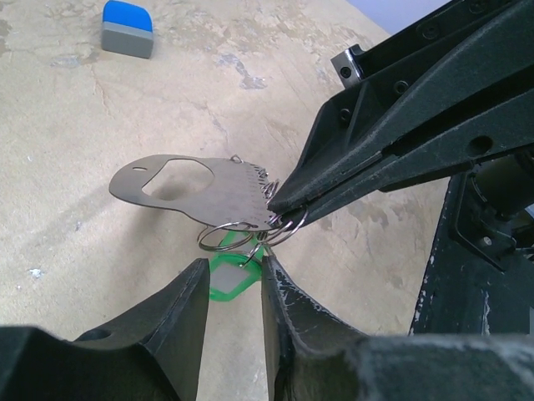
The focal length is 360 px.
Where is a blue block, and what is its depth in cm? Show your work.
Location: (128, 31)
Endpoints: (103, 24), (152, 33)
Size in the image = sqrt((152 - 103)^2 + (33 - 24)^2) = 50 px
True size: about 4.1 cm
Distance = focal length * true size / size in the image = 360 * 4.1 / 50 = 29.5 cm
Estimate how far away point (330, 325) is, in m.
0.079
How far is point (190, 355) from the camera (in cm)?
9.5
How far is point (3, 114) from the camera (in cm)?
24.4
